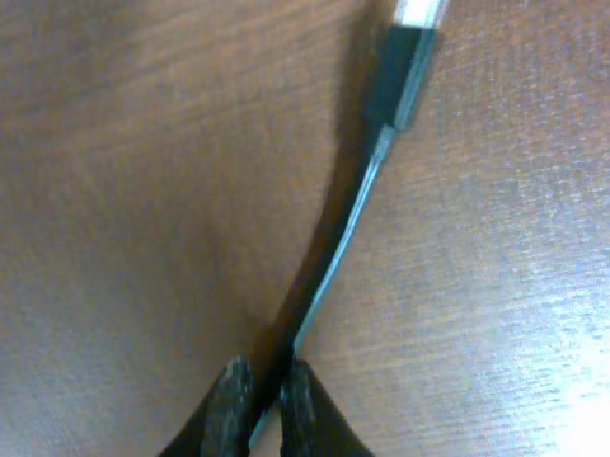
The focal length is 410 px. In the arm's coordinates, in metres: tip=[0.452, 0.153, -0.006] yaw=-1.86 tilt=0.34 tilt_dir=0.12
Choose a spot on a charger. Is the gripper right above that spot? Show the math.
Charger: at (342, 235)
Going straight down, the gripper lands at: (274, 368)
Error right in the picture ≈ 0.015 m
Error up in the picture ≈ 0.033 m
Picture right, in the arm's axes = (cos(yaw), sin(yaw)) = (cos(-1.86), sin(-1.86)) = (-0.285, -0.958)
Picture up, in the arm's axes = (-sin(yaw), cos(yaw)) = (0.958, -0.285)
Move = error right * picture right + error up * picture up = 0.015 * (-0.285, -0.958) + 0.033 * (0.958, -0.285) = (0.027, -0.024) m
Goal = tip + move = (0.452, 0.153) + (0.027, -0.024) = (0.479, 0.129) m
Length of the move = sqrt(0.027^2 + (-0.024)^2) = 0.036 m
Lined up (within 0.02 m)? 0.036 >= 0.02, so no
